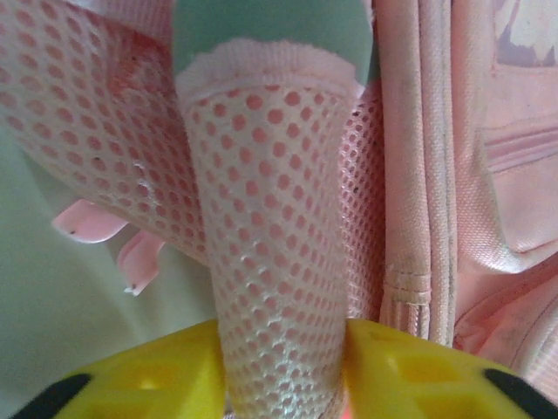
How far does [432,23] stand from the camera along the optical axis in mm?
87

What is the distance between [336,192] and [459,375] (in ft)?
0.14

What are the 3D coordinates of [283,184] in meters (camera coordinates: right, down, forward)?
(0.001, -0.004, 0.061)

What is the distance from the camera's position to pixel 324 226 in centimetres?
6.8

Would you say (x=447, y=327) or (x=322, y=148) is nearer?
(x=322, y=148)

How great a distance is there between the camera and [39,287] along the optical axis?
84 millimetres

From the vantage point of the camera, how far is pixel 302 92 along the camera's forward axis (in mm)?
58

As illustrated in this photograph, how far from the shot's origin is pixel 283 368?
7.0 centimetres

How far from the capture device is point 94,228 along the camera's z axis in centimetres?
8.9

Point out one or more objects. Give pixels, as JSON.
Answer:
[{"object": "mesh strap", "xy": [270, 262]}]

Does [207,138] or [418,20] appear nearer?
[207,138]

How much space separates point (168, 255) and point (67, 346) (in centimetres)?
3.4

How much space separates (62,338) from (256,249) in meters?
0.06

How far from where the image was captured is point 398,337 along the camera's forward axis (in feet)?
0.25

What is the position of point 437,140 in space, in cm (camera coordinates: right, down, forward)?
(4.3, -1.8, 9.3)

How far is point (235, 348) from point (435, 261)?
63 millimetres

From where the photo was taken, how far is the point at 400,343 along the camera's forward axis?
0.244 ft
